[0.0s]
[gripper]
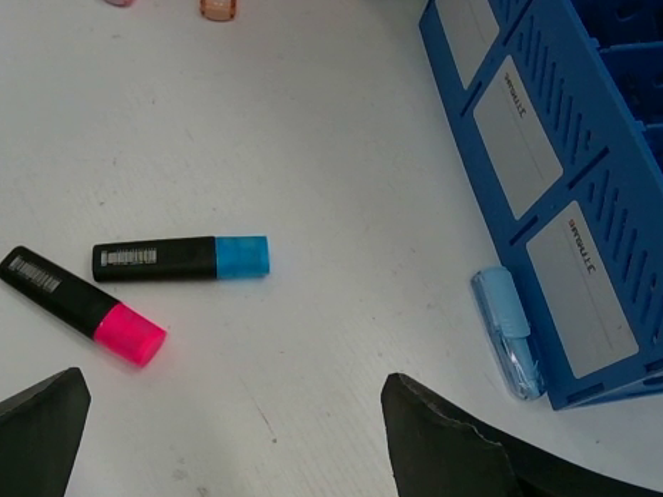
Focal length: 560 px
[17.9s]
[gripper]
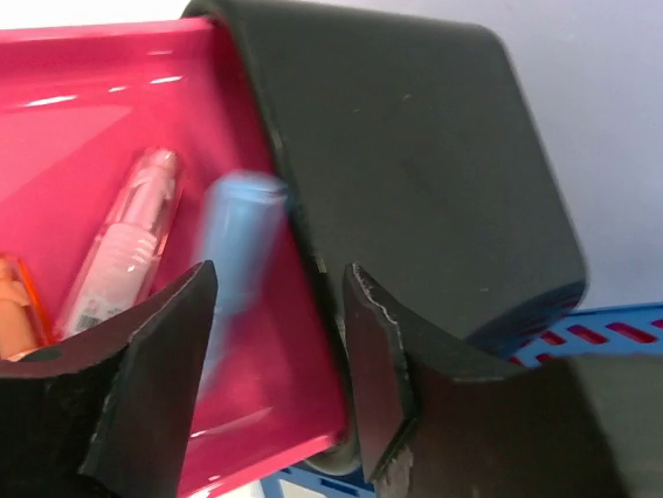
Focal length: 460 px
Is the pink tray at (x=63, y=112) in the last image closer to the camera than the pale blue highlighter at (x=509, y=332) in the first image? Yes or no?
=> Yes
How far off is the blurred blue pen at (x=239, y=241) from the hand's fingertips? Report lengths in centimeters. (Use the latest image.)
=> About 2.5 centimeters
